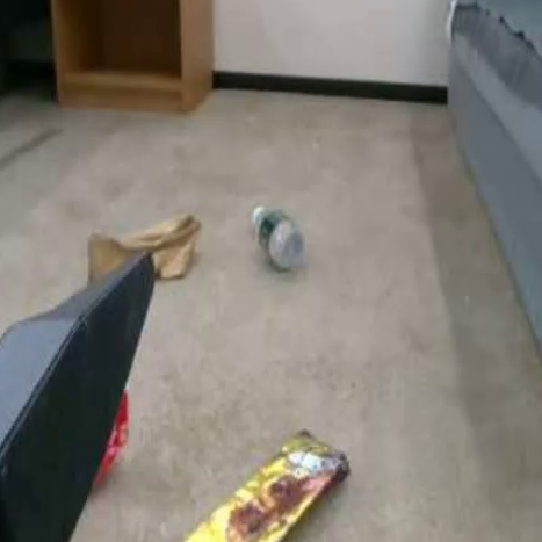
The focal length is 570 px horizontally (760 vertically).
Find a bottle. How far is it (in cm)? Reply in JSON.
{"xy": [280, 237], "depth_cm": 91.0}
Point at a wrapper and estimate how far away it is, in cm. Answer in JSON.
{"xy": [258, 520], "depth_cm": 51.9}
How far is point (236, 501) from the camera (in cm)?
53.2
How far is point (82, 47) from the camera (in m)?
1.792
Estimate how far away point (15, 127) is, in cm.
152.1
